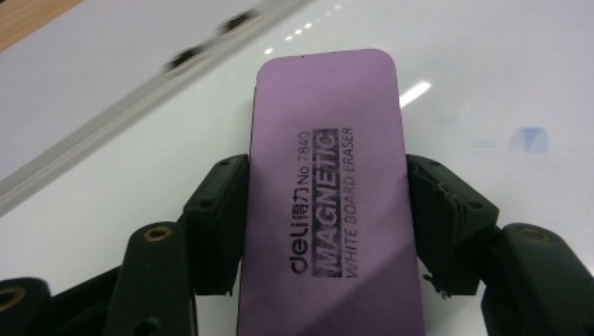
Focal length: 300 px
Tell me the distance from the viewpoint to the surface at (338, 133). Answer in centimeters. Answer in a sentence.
The surface at (338, 133) sits 8.8cm from the camera.
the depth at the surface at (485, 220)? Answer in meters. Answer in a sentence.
Relative to the camera, the surface at (485, 220) sits at a depth of 0.064m.
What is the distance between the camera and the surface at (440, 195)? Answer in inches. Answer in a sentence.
The estimated depth of the surface at (440, 195) from the camera is 2.7in.
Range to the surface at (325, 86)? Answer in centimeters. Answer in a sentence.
The depth of the surface at (325, 86) is 9.4cm.
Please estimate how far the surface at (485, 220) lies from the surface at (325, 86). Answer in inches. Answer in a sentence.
The vector from the surface at (485, 220) to the surface at (325, 86) has a length of 2.2in.
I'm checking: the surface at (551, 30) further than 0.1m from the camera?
Yes
